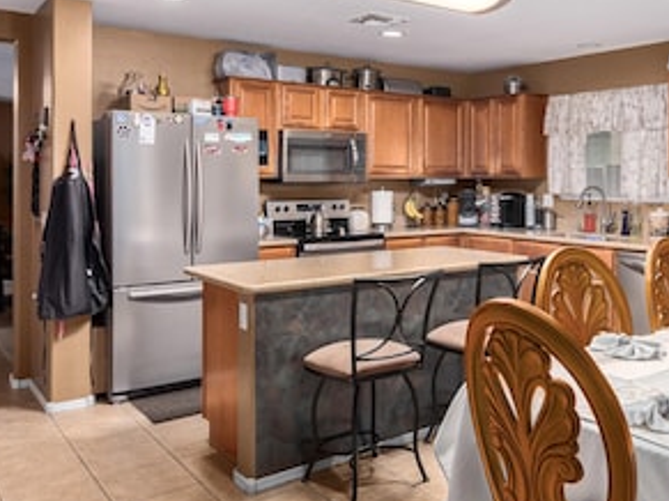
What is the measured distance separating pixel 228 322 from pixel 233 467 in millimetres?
661

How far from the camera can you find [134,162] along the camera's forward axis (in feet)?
15.2

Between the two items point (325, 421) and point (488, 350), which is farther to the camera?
point (325, 421)

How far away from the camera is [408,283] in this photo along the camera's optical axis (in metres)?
3.30

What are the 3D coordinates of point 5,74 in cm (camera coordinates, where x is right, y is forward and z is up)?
(-312, 777, 176)

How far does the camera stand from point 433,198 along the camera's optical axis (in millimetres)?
6839

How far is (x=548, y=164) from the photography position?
613cm

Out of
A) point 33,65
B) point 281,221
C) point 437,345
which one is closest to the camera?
point 437,345

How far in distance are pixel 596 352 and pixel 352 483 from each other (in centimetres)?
125

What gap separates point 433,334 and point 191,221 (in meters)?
2.07

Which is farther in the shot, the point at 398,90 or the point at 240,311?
the point at 398,90

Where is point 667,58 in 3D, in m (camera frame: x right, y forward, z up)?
(2.48, 4.97, 1.43)

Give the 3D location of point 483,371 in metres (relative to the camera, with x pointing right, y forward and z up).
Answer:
(0.31, 1.48, -0.25)

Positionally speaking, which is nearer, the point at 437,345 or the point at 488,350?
the point at 488,350

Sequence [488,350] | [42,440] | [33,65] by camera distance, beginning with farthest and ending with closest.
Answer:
[33,65]
[42,440]
[488,350]

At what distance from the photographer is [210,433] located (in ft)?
12.6

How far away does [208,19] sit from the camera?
16.1ft

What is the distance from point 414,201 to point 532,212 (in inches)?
42.4

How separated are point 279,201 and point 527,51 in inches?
92.4

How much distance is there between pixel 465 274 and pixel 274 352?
104 cm

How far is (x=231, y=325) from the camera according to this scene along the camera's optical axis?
3492 millimetres

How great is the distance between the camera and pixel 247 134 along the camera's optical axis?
4967 millimetres

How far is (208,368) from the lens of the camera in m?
3.82
